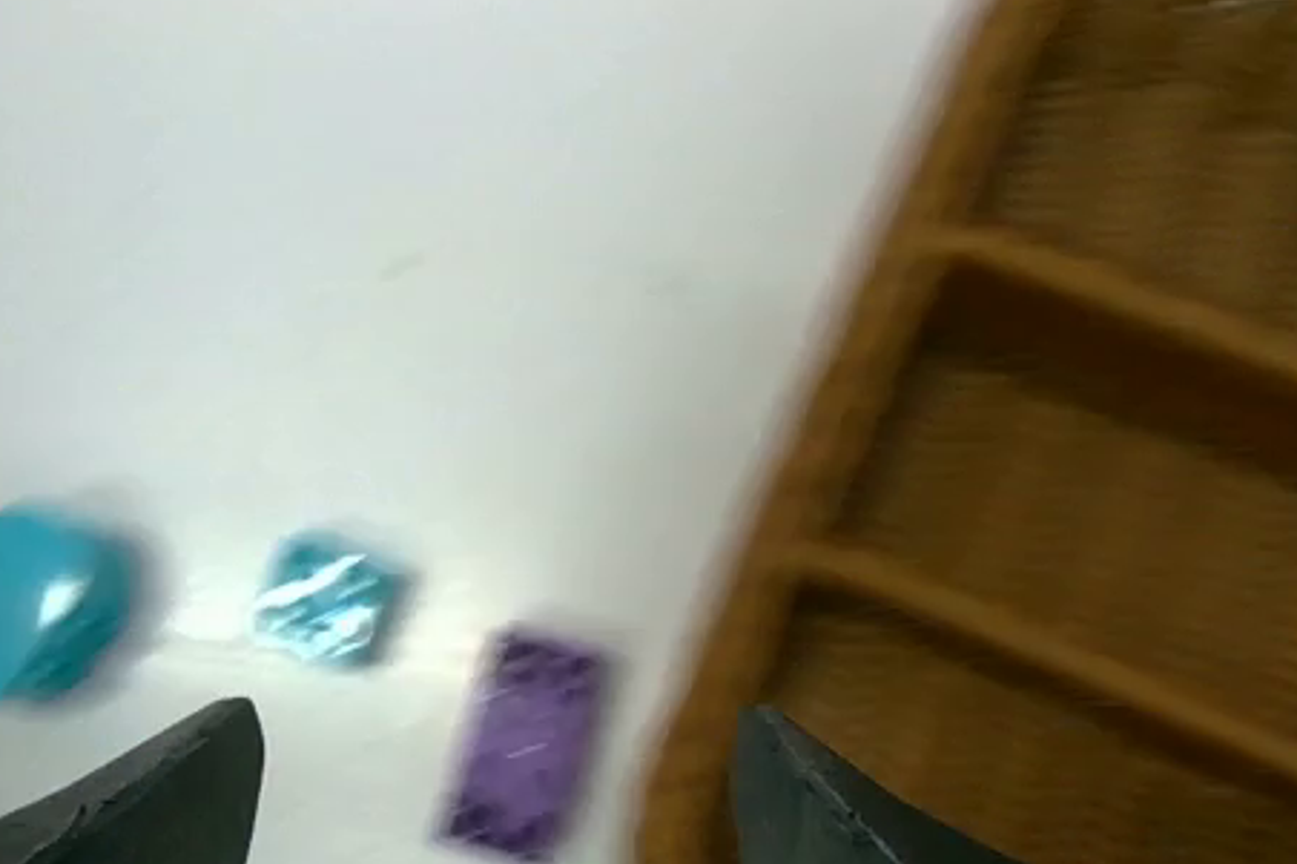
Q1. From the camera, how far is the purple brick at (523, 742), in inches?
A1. 12.2 inches

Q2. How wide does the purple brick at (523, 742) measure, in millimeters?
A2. 35 millimeters

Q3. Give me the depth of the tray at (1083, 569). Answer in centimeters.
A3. 31.1 centimeters

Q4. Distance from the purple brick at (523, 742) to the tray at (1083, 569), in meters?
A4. 0.163 meters

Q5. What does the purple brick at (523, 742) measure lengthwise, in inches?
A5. 2.5 inches

